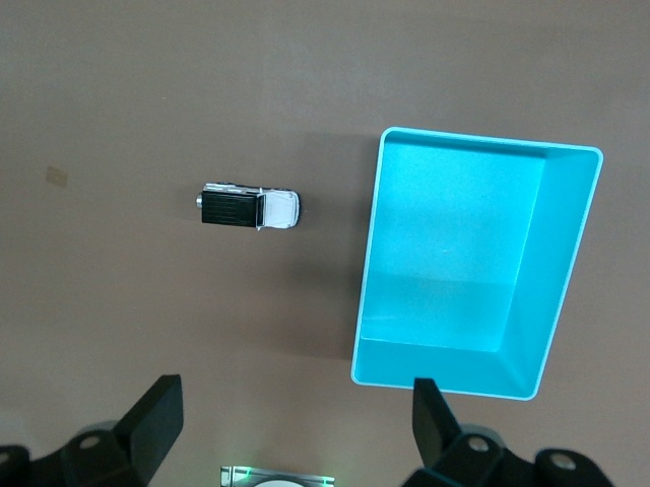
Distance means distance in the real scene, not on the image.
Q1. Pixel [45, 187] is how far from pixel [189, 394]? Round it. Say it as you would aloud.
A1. Thirty-eight centimetres

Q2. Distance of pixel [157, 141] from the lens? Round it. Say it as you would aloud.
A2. Fifty-three centimetres

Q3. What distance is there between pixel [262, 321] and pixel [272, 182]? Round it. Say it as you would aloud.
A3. Twenty-one centimetres

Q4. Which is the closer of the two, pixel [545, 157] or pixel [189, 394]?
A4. Pixel [545, 157]

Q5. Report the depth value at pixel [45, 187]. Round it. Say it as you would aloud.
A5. Fifty-five centimetres

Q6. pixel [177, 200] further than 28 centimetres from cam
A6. Yes

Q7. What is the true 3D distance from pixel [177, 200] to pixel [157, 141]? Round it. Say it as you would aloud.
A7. Eight centimetres

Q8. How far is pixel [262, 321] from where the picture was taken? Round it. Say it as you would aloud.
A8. Fifty-nine centimetres

